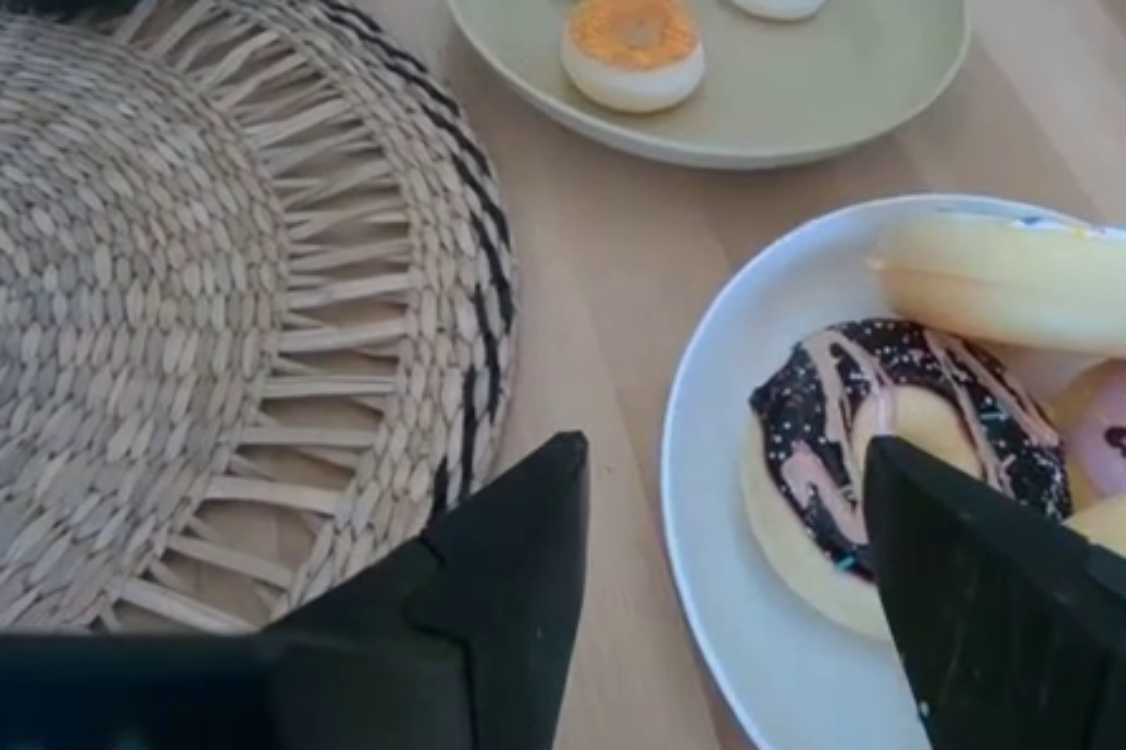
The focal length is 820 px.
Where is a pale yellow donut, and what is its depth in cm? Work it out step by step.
Location: (1033, 281)
Opposite edges: (1041, 346), (1056, 221)
Span in the image = sqrt((1056 - 1041)^2 + (346 - 221)^2) = 126 px
Physical span ≈ 2.9 cm
Distance from the camera = focal length * physical span / span in the image = 820 * 2.9 / 126 = 18.9 cm
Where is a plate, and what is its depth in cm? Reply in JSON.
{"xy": [814, 683], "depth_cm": 18.9}
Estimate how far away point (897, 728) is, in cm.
18.8
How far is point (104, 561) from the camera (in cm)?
19.1
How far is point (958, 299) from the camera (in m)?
0.20
